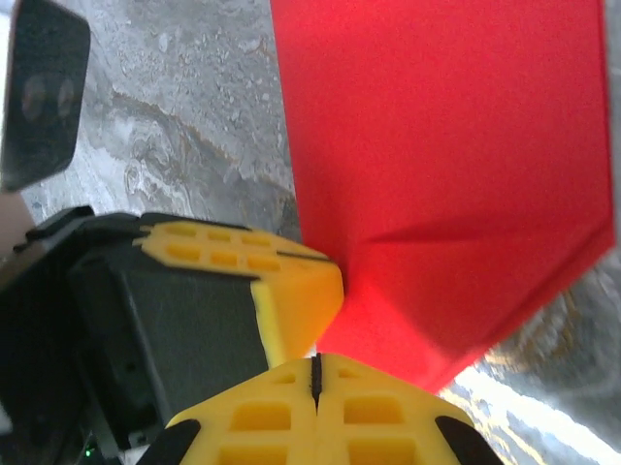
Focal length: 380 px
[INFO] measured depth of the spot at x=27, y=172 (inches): 3.8
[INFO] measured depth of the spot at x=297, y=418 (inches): 2.5
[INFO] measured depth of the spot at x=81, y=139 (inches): 13.5
